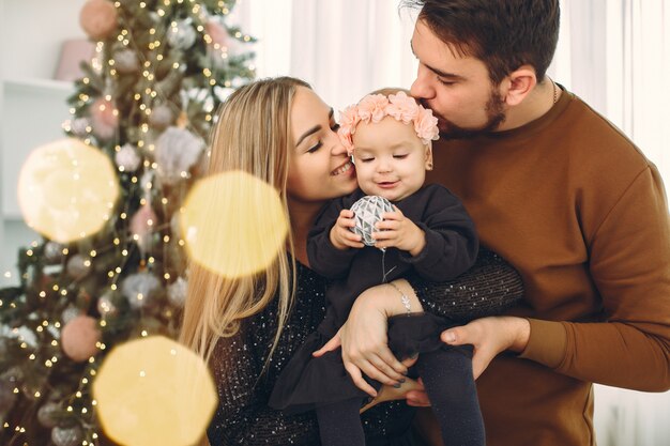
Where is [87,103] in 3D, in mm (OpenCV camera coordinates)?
(-1131, -547, 3184)

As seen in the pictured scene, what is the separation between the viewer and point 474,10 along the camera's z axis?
175 centimetres

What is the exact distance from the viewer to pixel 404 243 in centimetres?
150

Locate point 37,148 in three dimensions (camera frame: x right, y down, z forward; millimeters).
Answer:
(-1650, -416, 3875)

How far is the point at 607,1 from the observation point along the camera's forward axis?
13.4ft

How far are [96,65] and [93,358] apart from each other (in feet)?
4.39

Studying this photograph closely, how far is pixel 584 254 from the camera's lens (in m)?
1.76

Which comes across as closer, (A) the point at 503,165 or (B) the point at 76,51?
(A) the point at 503,165

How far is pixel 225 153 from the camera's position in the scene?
1.86 m

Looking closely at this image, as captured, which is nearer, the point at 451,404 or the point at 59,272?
the point at 451,404

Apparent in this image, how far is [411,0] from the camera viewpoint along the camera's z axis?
1.89 metres

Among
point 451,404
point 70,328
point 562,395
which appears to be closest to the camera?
point 451,404

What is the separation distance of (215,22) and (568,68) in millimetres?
2120

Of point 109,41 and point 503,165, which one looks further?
point 109,41

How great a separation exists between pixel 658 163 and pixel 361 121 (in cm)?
315

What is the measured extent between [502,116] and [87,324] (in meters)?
2.14

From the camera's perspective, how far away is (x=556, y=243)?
1767 mm

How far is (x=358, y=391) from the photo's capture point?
1.59m

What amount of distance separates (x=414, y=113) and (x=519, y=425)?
86 cm

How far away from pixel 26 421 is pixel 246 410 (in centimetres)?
197

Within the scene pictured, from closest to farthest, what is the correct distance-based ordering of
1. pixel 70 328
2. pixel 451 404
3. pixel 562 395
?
pixel 451 404 → pixel 562 395 → pixel 70 328

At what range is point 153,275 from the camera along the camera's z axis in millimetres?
3158

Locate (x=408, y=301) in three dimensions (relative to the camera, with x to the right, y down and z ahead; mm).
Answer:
(170, 181, 1615)
